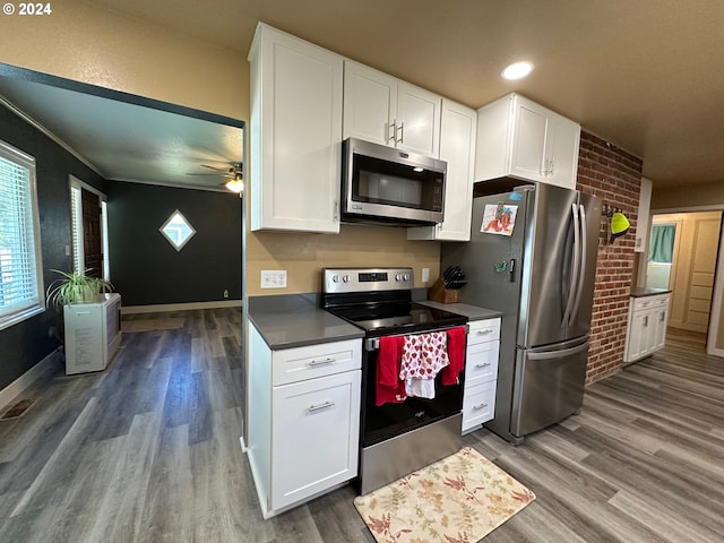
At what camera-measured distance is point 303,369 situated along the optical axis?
1394 millimetres

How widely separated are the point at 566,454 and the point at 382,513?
139 centimetres

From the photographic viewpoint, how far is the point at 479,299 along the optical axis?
231cm

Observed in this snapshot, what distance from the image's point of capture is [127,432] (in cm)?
214

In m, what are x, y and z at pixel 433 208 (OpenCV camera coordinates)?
(0.49, -0.43, 2.02)

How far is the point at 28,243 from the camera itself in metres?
2.84

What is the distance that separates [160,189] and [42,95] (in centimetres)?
339

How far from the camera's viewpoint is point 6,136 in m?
2.49

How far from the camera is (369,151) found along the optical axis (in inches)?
67.2

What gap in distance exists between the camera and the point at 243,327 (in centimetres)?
201

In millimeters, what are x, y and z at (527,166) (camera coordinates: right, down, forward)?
(1228, -776, 2191)

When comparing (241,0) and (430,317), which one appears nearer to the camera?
(241,0)

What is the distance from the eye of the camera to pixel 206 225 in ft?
19.6

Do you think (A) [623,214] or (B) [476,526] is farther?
(A) [623,214]

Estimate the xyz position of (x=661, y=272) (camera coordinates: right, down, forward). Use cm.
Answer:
(589, 1, 582)

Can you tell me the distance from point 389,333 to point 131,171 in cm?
535

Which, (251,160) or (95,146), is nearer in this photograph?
(251,160)

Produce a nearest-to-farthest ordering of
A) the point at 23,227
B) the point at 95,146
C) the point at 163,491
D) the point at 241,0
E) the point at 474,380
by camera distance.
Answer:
the point at 241,0 < the point at 163,491 < the point at 474,380 < the point at 23,227 < the point at 95,146

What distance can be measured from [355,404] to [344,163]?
1.34 meters

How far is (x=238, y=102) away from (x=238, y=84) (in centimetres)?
11

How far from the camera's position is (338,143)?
1729 mm

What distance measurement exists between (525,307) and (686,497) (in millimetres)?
1329

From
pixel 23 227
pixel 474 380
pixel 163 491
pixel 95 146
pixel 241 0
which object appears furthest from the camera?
pixel 95 146
